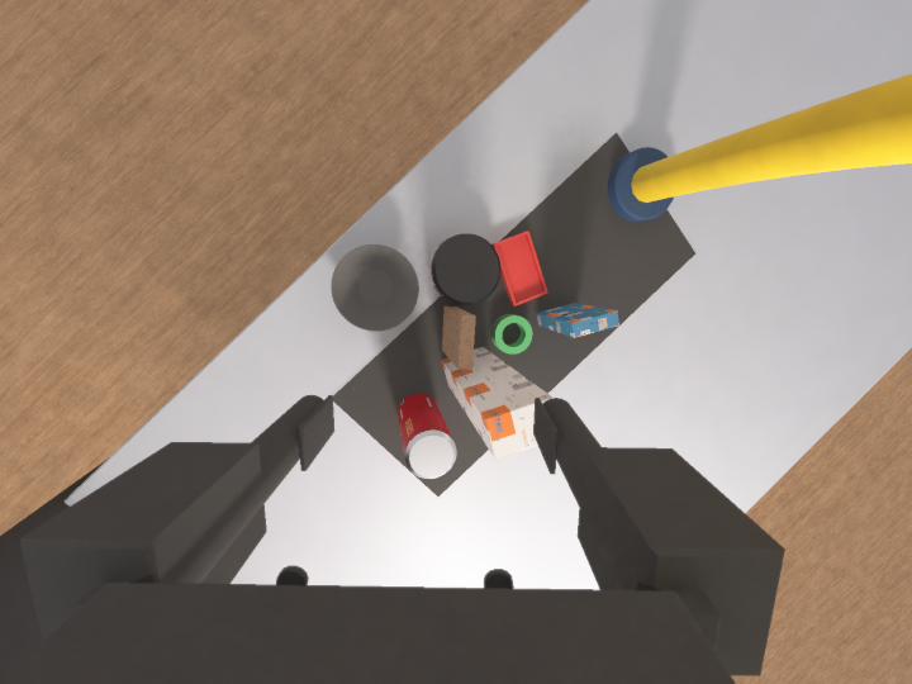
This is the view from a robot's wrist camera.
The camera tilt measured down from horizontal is 75 degrees.
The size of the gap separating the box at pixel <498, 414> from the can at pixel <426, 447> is 1.0 in.
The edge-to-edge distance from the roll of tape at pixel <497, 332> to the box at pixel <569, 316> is 0.6 in.
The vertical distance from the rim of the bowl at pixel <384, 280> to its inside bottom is 1.4 in.
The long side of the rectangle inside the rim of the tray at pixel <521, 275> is 3.0 in.
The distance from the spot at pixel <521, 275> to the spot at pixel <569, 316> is 3.5 in.
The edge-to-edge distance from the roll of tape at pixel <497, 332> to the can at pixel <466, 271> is 1.5 in.
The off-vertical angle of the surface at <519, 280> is 90 degrees.
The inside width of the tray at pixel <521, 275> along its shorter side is 1.7 in.
